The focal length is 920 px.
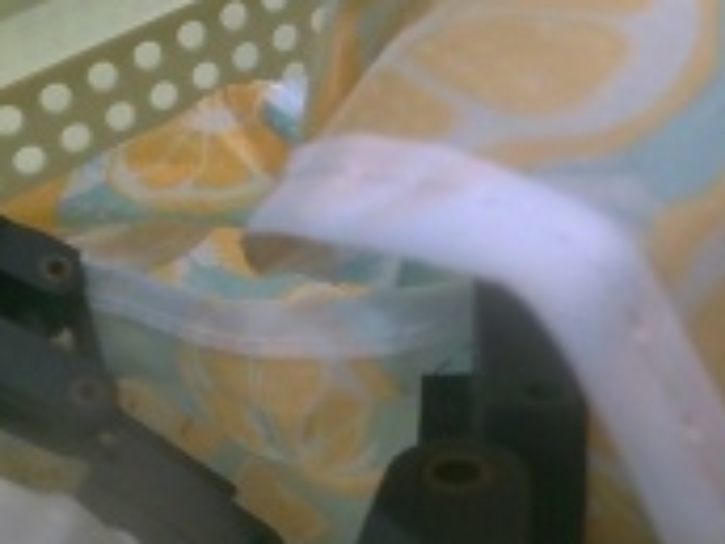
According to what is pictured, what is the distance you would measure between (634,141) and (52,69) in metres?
0.228

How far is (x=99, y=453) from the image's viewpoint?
14.3 cm

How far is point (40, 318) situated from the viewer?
0.162 meters

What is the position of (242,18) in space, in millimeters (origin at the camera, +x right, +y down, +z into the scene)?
(-37, -80, 296)

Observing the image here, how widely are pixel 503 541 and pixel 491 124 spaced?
38 mm

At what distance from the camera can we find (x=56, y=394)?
0.141m

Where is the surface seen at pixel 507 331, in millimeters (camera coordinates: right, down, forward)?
(14, 6, 85)

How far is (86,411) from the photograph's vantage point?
0.143 metres

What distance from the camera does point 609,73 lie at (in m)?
0.085

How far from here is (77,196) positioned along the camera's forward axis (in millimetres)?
294

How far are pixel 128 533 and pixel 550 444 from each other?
0.080m

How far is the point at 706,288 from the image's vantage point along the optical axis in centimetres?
7.7

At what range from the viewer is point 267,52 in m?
0.307

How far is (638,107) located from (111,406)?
98mm

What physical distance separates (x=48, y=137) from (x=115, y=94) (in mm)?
23

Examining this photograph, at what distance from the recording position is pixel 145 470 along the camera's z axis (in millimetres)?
141

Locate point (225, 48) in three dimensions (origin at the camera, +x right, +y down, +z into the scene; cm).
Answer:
(-4.3, -7.1, 29.8)
